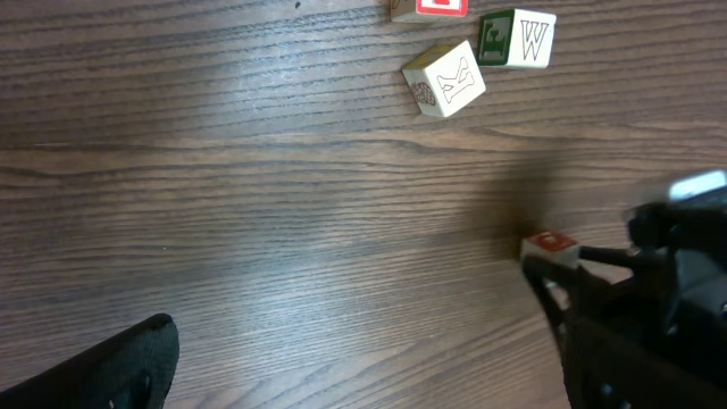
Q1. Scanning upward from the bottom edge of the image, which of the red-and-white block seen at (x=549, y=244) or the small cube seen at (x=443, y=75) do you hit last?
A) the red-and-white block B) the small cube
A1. B)

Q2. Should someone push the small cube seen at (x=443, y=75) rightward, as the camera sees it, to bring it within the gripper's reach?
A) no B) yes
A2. A)

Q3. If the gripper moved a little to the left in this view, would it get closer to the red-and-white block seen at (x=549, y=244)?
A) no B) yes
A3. A)

